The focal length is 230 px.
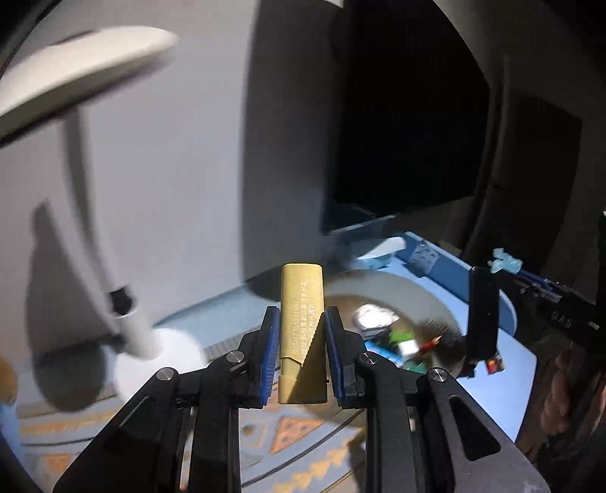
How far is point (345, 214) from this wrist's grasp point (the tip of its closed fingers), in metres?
0.247

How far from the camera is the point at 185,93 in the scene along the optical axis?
8.58 inches

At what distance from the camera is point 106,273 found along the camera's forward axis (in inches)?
7.81

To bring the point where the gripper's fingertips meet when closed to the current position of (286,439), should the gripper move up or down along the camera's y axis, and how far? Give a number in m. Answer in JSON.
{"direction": "down", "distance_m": 0.199}

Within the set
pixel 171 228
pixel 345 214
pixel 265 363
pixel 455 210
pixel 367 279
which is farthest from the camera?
pixel 455 210

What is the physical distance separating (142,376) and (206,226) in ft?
0.828

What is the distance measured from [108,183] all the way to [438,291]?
67.8cm

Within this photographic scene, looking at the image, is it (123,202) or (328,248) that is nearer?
(123,202)

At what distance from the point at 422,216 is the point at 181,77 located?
89.8cm

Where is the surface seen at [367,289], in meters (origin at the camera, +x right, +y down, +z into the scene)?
(0.135, 0.073, 0.449)

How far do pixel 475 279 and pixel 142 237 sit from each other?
1.729 ft

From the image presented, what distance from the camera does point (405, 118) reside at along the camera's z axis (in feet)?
1.066

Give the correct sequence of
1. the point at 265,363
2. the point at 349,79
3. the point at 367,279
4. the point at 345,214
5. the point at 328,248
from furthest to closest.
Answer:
the point at 328,248, the point at 367,279, the point at 345,214, the point at 349,79, the point at 265,363

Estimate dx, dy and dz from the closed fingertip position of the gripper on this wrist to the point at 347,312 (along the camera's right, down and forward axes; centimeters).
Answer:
(8.7, 7.6, 28.5)

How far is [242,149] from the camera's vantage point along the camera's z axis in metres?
0.310

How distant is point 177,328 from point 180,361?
0.079 metres

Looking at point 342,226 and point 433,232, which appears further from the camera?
point 433,232

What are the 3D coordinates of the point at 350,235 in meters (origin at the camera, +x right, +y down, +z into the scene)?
(0.123, -0.042, 0.564)

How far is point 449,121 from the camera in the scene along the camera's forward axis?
1.422 ft

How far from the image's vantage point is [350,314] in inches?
16.29

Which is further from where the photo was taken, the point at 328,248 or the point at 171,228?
the point at 328,248

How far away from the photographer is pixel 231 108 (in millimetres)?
266

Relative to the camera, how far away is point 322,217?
33.9 centimetres

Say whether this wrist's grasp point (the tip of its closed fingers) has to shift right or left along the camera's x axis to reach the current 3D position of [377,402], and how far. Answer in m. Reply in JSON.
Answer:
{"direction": "right", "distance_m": 0.023}

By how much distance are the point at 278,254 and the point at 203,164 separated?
0.753 feet

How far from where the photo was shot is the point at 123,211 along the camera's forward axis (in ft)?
0.789

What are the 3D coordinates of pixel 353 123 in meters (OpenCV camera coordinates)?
(0.071, -0.172, 0.271)
